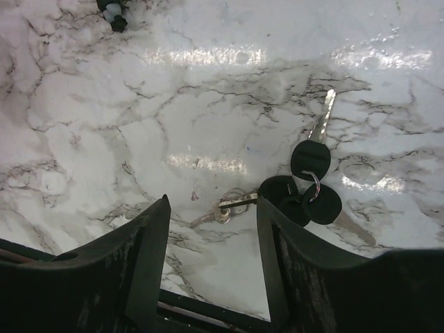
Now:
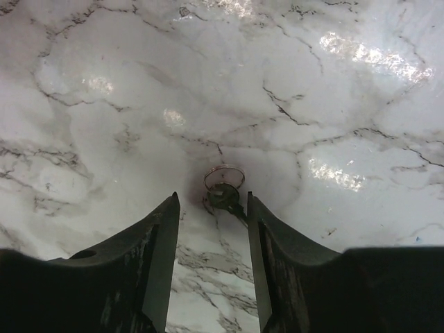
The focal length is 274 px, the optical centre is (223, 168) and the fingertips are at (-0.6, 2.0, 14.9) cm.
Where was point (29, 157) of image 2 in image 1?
[34, 171]
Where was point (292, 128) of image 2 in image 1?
[147, 102]
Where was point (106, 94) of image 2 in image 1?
[58, 118]
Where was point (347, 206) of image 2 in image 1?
[197, 140]
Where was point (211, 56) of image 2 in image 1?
[96, 78]
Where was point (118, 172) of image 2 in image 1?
[77, 163]
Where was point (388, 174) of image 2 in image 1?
[208, 110]
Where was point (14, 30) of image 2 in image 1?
[14, 100]
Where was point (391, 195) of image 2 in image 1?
[216, 122]
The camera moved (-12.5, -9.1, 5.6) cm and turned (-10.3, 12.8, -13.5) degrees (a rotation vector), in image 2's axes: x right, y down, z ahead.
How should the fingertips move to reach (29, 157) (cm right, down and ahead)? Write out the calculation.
Match in image 1: (34, 171)
Lens distortion: small
With the camera's turn undone = (34, 171) rotated by (10.3, -12.8, 13.5) degrees = (-71, 52)
Parallax in y = 52 - 157 = -105 px
Pixels from centre = 52 - 168 = -116 px
Depth = (focal length * move down - pixels from centre * move ahead) / parallax = (274 * (-9.1) - (-116) * 5.6) / (-105) = (-2493.4 - (-649.6)) / (-105) = -1843.8 / (-105) = 17.6 cm
Right of the camera ~ -12.7 cm
Down from the camera ~ -0.7 cm
Offset = (right, down, depth) - fingertips = (-12.7, -0.7, 17.6) - (-0.6, 2.0, 14.9) = (-12.1, -2.7, 2.7) cm
Between the fingers? no
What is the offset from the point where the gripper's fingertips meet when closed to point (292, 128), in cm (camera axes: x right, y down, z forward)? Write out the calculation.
Match in image 1: (147, 102)
Lens distortion: small
With the camera's turn undone = (147, 102) rotated by (10.3, -12.8, 13.5) degrees = (95, 11)
Parallax in x = 95 - 292 = -197 px
Pixels from centre = 95 - 223 = -128 px
Depth = (focal length * move right - pixels from centre * move ahead) / parallax = (274 * (-12.5) - (-128) * 5.6) / (-197) = (-3425 - (-716.8)) / (-197) = -2708.2 / (-197) = 13.7 cm
Right of the camera = (x - centre x) * depth / focal length = (292 - 223) * 13.7 / 274 = 3.4 cm
Down from the camera = (y - centre y) * depth / focal length = (128 - 168) * 13.7 / 274 = -2.0 cm
Offset = (right, down, depth) - fingertips = (3.4, -2.0, 13.7) - (-0.6, 2.0, 14.9) = (4.0, -4.0, -1.2) cm
Between the fingers? no
